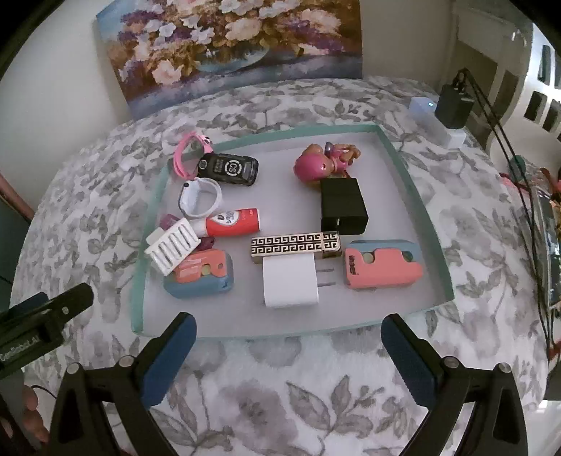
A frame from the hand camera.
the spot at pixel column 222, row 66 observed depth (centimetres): 38.8
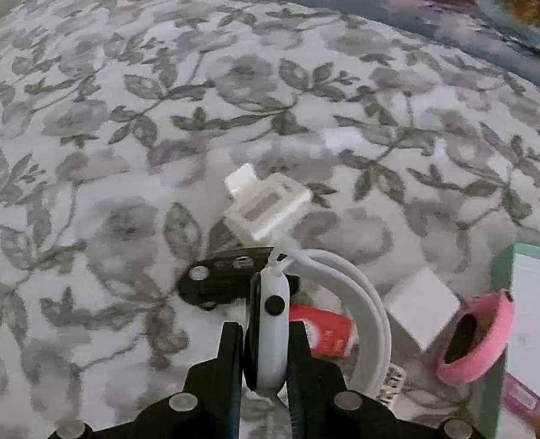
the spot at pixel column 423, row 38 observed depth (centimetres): 37.0
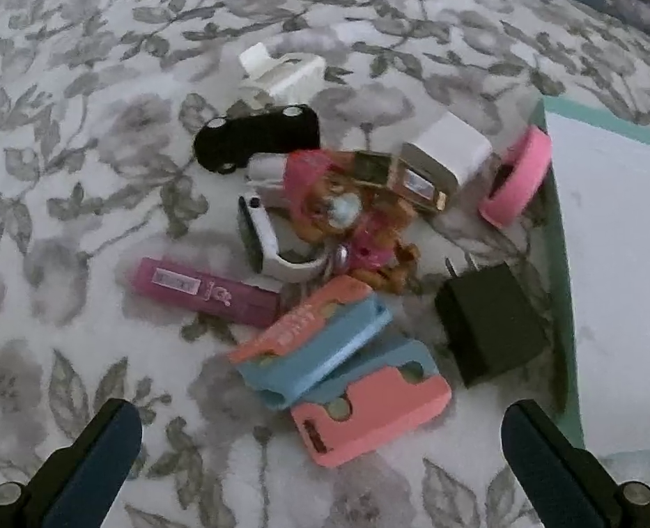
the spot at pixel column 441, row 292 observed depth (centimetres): 20.6
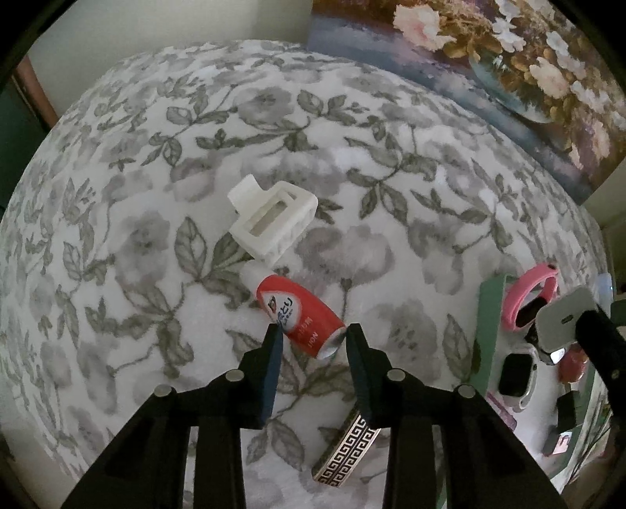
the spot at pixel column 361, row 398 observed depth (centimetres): 7.9
